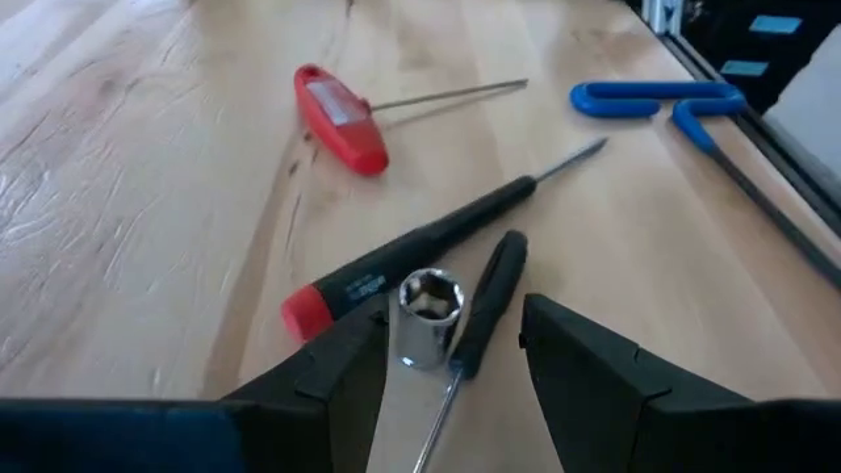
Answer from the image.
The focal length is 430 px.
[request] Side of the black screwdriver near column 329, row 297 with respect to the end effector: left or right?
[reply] left
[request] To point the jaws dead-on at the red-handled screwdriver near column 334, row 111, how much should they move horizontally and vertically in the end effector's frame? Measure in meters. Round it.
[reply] left: 0.05 m; up: 0.05 m
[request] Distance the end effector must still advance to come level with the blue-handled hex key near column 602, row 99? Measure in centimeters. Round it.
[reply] 14 cm
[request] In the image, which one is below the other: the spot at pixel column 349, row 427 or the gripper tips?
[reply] the spot at pixel column 349, row 427
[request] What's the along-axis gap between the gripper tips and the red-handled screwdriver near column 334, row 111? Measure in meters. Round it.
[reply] 0.09 m
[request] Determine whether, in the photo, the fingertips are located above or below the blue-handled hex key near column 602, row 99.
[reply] below
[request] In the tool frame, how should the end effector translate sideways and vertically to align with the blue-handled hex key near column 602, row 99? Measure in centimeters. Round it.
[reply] right: 8 cm; up: 5 cm
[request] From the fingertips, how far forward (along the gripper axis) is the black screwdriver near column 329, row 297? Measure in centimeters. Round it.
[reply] 1 cm
